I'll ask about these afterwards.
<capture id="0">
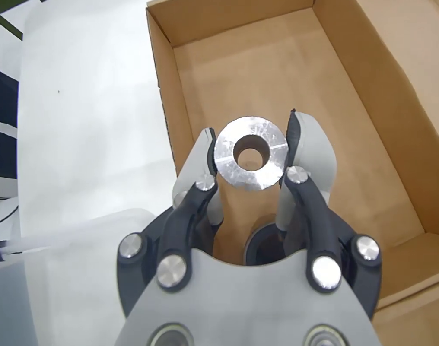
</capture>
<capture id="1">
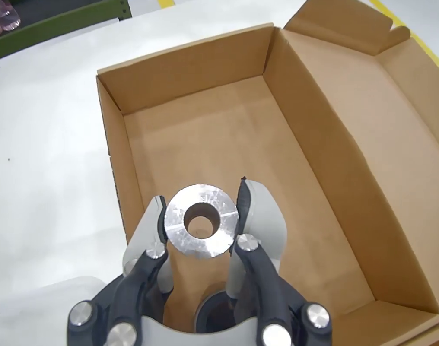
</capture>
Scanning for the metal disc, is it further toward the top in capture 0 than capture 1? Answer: Yes
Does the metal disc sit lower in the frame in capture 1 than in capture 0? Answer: Yes
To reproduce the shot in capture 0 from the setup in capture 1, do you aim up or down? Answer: Down
